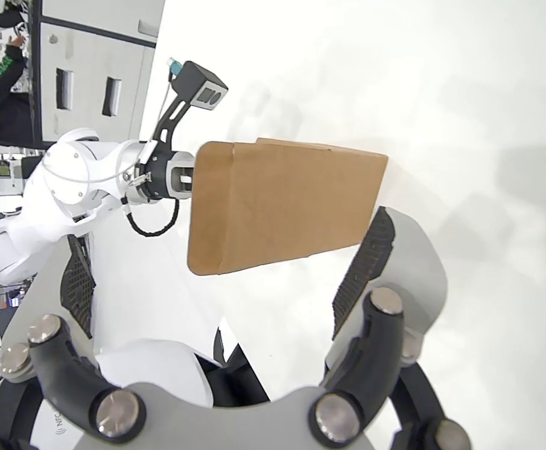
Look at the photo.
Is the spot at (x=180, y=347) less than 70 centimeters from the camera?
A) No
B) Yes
B)
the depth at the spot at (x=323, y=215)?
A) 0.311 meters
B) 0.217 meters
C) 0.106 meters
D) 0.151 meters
B)
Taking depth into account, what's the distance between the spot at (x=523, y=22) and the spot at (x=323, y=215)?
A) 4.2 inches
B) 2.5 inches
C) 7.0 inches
C)
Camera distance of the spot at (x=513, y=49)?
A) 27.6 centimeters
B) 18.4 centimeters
B)
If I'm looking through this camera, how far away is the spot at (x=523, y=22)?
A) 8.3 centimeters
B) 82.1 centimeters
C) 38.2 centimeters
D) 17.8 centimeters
D)
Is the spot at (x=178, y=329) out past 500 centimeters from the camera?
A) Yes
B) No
B)
